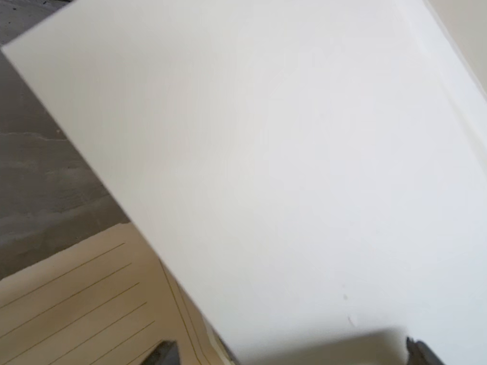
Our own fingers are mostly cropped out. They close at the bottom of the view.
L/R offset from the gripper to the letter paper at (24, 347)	123mm to the left.
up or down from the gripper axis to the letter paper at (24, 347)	Down.
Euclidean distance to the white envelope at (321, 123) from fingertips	66mm.
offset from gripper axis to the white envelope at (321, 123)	10mm to the right, 60mm up.
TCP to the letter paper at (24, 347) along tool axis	38mm.
